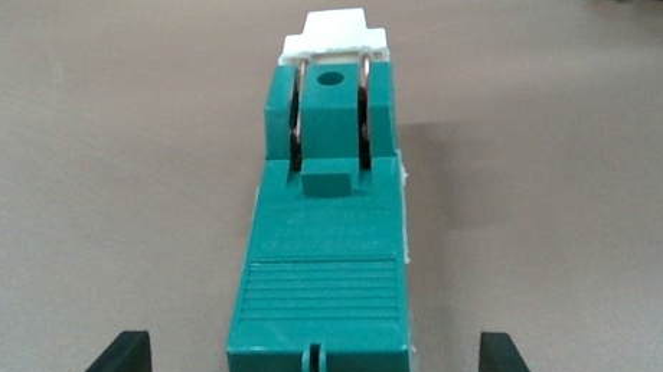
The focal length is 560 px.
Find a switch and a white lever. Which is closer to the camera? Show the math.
Switch: at (323, 235), depth ≈ 15.4 cm
White lever: at (335, 33), depth ≈ 20.8 cm
Comparison: 15.4 < 20.8
Closer: switch
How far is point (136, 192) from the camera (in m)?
0.221
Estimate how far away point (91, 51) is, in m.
0.320
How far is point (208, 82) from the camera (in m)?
0.283
